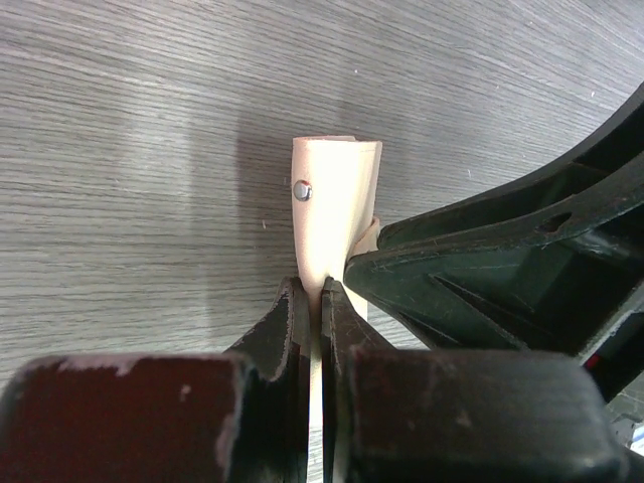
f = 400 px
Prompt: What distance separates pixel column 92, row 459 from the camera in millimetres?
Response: Around 29 mm

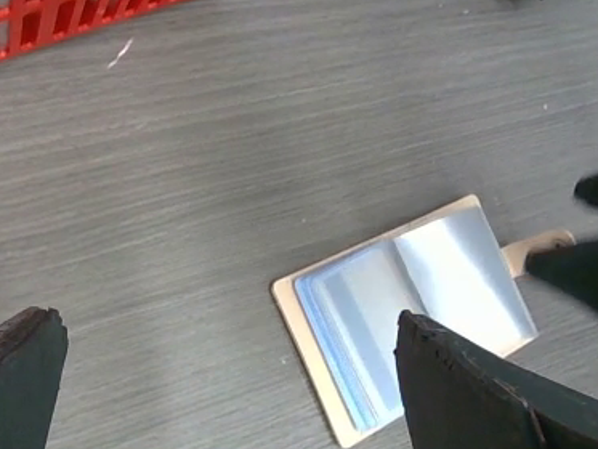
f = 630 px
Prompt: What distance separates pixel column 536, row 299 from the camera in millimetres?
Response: Around 440 mm

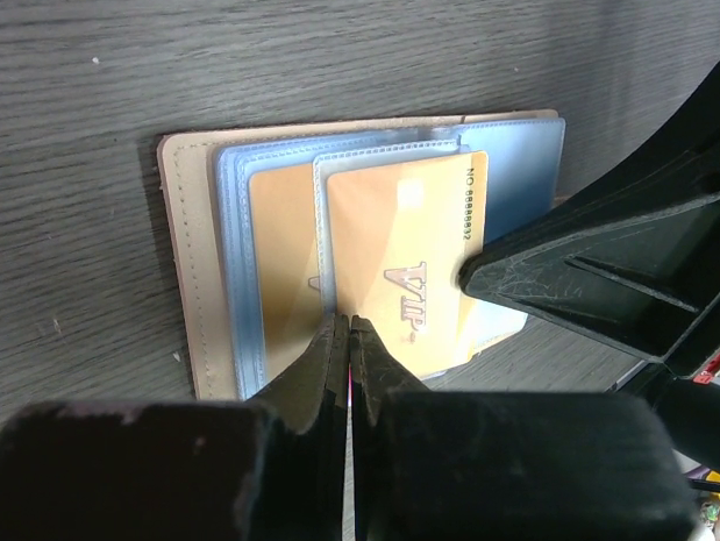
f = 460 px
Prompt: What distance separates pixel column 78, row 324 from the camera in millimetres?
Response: Around 112 mm

